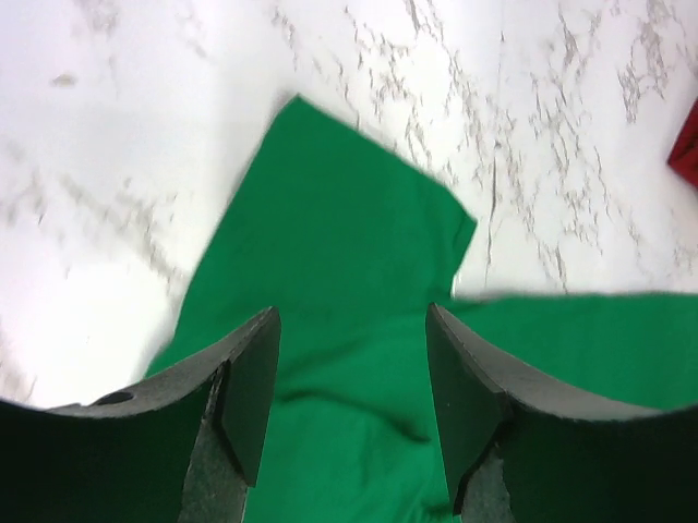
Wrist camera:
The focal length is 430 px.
[request] From the camera, how far is the point at [682, 228]? Measure in m. Format: JSON
[reply] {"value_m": 0.430}
[request] The point at [97, 82] and the point at [366, 357]: distance? Measure in m. Format: JSON
[reply] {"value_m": 0.244}
[request] Work out how far the point at [76, 93] is from the camera's viewpoint. Measure in m. Format: JSON
[reply] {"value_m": 0.238}
[request] Identify the one closer to the camera: the point at [97, 82] or the point at [366, 357]. Format: JSON
[reply] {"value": "point at [97, 82]"}
[request] Could you estimate how far the point at [423, 122] is from the camera? Measure in m. Format: JSON
[reply] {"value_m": 0.316}
[request] Range to the point at [291, 22]? Measure in m. Format: JSON
[reply] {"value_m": 0.276}
[request] Let me check the distance from the point at [423, 122] to the point at [682, 228]. Measure in m. Format: JSON
[reply] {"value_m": 0.312}
